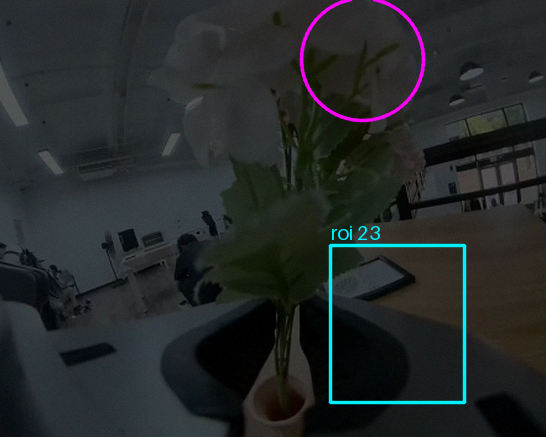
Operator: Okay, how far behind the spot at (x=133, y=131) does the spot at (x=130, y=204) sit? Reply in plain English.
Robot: Depth difference is 63 centimetres.
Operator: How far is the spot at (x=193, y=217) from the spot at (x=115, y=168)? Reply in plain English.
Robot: The distance is about 247 centimetres.
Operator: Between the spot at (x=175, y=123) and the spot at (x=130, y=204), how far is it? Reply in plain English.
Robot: ~241 centimetres
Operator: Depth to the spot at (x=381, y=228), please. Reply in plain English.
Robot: It's about 70 centimetres away.
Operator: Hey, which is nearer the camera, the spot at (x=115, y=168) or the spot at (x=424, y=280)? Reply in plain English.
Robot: The spot at (x=424, y=280), it seems.
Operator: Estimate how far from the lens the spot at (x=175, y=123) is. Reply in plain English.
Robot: Looks like 415 centimetres.
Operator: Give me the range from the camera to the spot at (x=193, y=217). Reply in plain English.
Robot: Roughly 524 centimetres from the viewpoint.
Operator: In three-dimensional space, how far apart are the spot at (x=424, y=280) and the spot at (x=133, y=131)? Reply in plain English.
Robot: Roughly 548 centimetres in a straight line.
